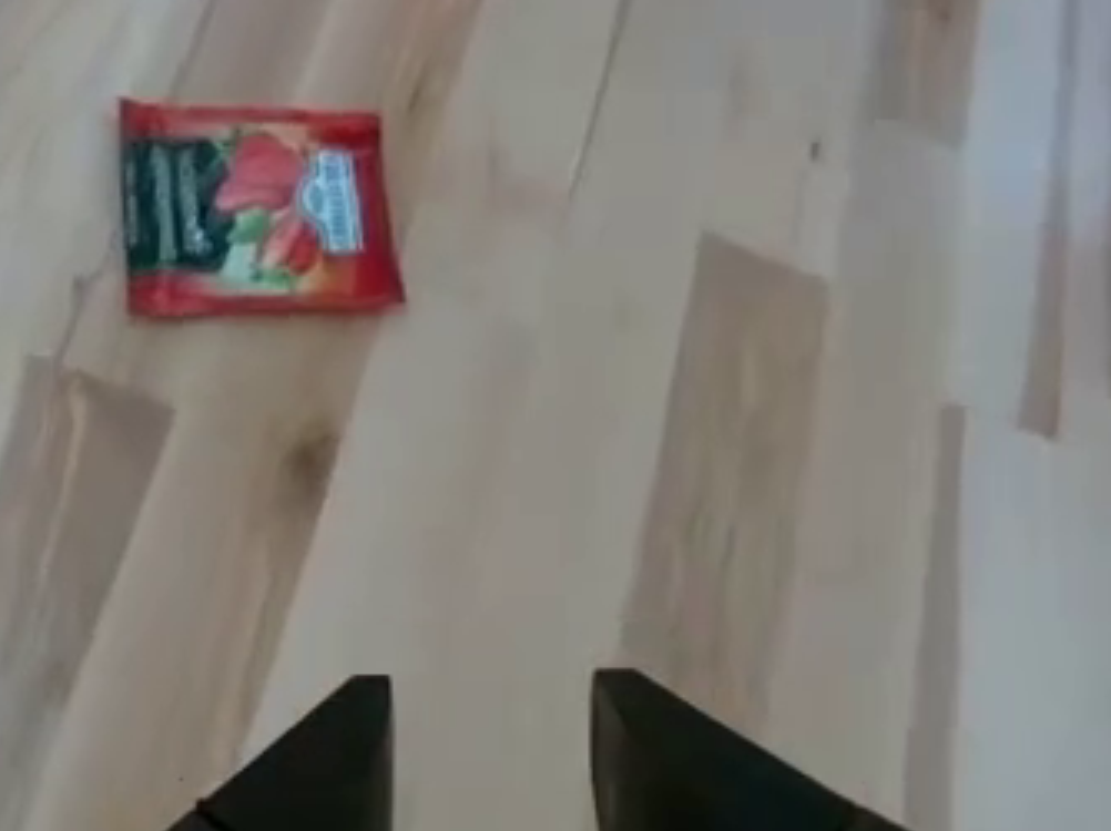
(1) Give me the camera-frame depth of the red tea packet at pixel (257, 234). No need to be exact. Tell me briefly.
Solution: 298 mm from the camera.
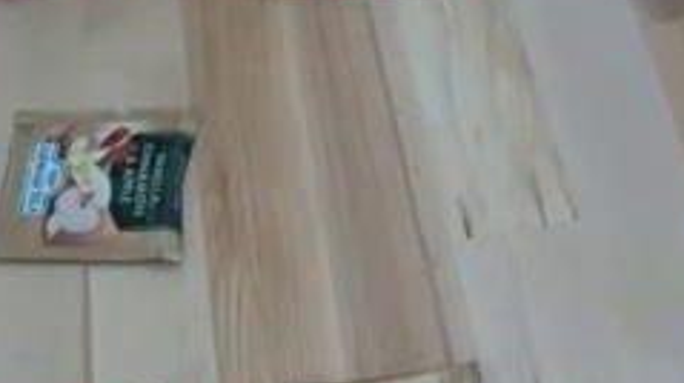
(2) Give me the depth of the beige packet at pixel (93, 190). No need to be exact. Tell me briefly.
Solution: 350 mm from the camera.
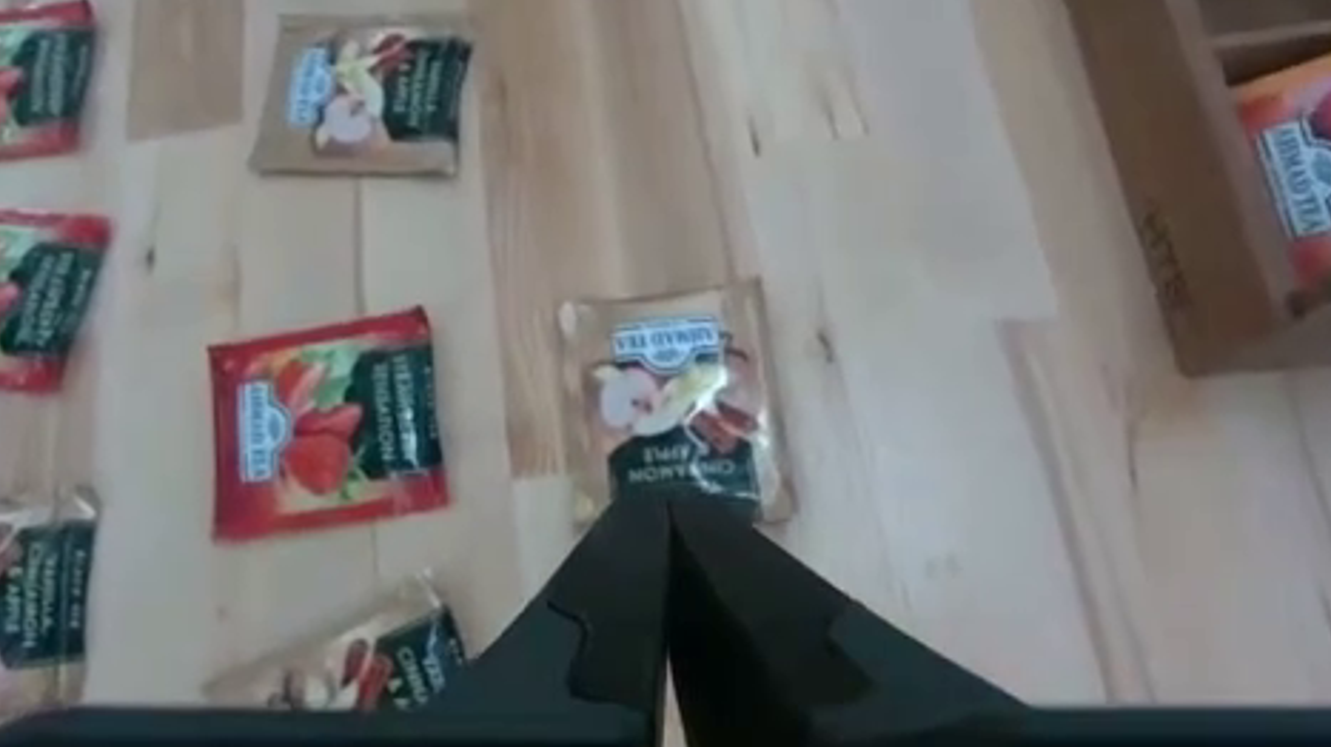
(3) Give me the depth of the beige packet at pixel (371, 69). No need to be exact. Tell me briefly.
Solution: 335 mm from the camera.
